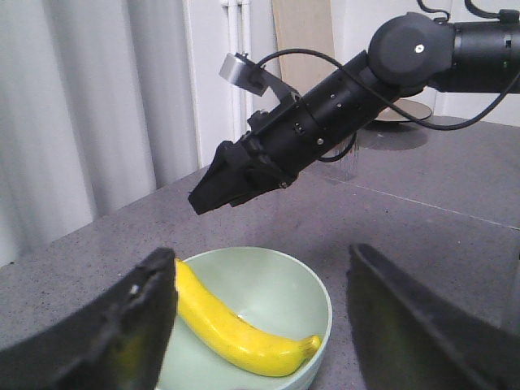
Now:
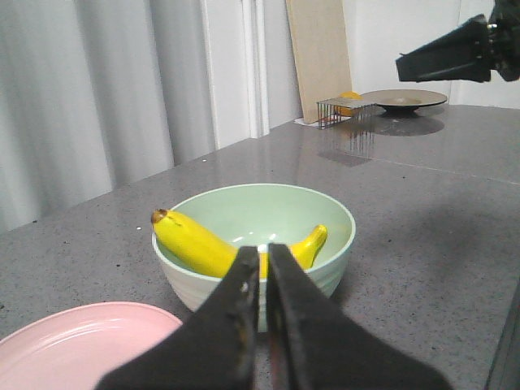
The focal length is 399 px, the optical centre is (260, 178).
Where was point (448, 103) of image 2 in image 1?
[432, 115]
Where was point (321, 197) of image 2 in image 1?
[307, 269]
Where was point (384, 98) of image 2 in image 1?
hidden
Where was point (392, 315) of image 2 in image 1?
out of view
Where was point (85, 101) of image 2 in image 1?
[63, 131]
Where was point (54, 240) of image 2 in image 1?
[32, 289]
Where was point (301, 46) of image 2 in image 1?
[288, 59]
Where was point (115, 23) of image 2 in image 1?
[94, 48]
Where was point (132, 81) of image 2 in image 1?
[112, 107]
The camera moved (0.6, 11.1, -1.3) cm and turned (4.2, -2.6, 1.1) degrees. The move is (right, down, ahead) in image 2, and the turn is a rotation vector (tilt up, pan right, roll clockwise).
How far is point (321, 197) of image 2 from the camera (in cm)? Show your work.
Same point in image 1: (307, 269)
Lens distortion: small
Without the rotation = (307, 269) rotated by (-4.2, 2.6, -1.1) degrees = (329, 300)
Shift in y = 300 - 197 = 103 px
Pixels from centre = 300 - 178 = 122 px
Depth = (focal length * move down - pixels from centre * move ahead) / shift = (399 * 11.1 - 122 * (-1.3)) / 103 = (4428.9 - (-158.6)) / 103 = 4587.5 / 103 = 44.5 cm
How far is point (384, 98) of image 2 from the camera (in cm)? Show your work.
Same point in image 1: hidden, so can't triangulate
Depth by eye ~ 123.3 cm
